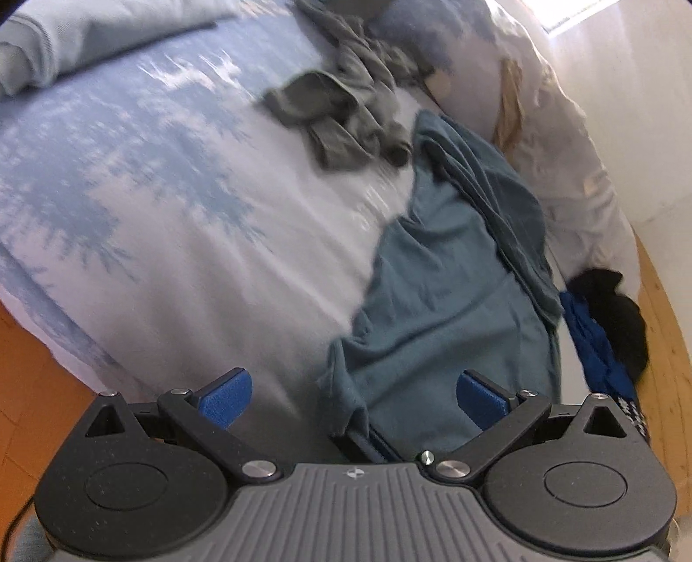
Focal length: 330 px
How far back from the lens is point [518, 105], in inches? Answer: About 22.3 inches
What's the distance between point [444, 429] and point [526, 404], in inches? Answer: About 7.0 inches
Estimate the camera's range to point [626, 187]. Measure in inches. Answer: About 43.7 inches
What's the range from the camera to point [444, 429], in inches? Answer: About 9.3 inches
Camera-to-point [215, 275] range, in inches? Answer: About 6.5 inches
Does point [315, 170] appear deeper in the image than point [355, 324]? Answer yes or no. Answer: Yes
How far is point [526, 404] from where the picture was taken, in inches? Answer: About 3.2 inches
